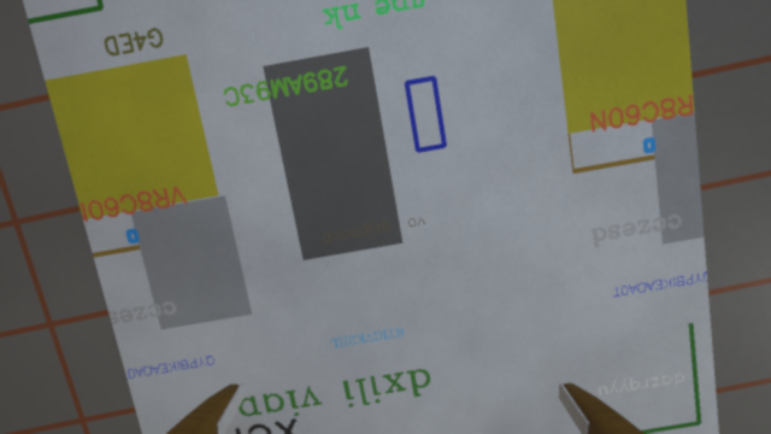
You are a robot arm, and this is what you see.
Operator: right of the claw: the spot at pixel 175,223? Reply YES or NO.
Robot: NO
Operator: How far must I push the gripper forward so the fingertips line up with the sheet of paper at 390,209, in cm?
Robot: ~4.0 centimetres
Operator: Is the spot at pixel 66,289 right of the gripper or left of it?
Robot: left
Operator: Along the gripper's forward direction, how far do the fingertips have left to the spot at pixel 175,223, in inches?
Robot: ~1.6 inches
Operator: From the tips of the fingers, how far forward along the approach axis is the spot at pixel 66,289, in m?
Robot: ~0.040 metres
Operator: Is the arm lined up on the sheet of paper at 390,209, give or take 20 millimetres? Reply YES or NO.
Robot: NO
